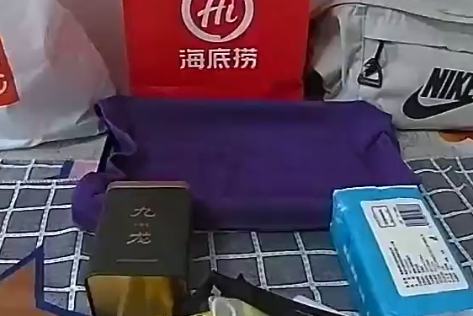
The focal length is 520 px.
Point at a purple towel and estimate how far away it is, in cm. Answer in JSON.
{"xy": [262, 165], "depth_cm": 59.4}
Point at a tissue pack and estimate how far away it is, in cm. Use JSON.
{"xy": [407, 279], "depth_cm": 37.9}
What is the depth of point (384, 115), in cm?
62.6
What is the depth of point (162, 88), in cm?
65.8
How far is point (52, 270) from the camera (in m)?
0.457
